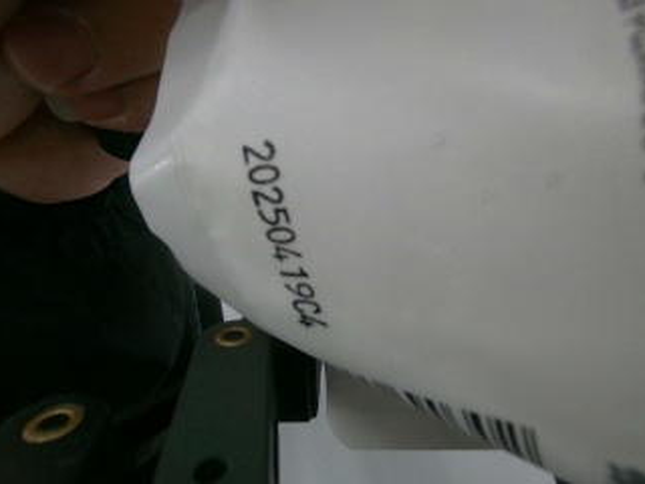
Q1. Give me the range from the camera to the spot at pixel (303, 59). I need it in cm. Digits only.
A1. 5.5

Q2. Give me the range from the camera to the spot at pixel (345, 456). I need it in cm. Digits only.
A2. 21.4

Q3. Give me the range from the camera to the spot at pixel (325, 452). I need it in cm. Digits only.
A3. 22.2

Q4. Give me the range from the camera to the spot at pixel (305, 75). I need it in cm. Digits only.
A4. 5.5

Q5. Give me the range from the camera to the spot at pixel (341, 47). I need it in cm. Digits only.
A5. 5.3

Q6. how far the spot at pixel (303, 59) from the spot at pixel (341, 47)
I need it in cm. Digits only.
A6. 0.5

